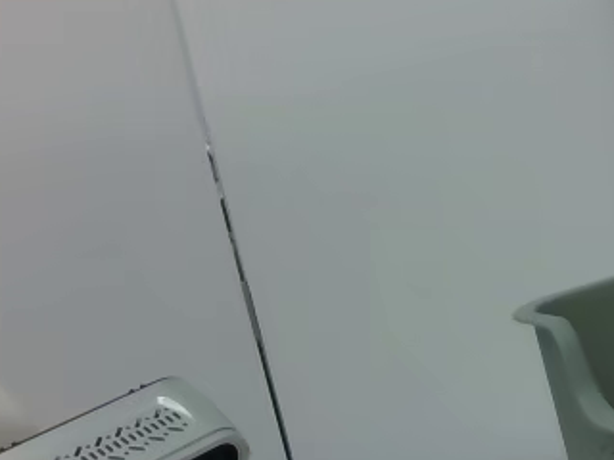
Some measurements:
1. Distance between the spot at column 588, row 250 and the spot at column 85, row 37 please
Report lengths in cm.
around 41.4 centimetres
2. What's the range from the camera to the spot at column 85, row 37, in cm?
around 84.5 centimetres
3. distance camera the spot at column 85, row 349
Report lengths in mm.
around 851 millimetres
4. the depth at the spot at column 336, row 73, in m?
around 0.877 metres
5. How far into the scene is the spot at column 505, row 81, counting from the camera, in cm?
around 89.8 centimetres
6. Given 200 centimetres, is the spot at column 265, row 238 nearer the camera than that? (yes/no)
yes
